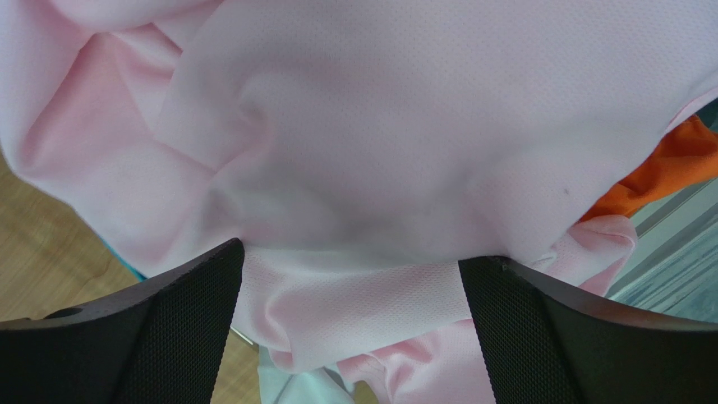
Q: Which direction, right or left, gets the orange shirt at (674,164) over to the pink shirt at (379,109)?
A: Left.
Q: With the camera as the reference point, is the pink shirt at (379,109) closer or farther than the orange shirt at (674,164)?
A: Closer.
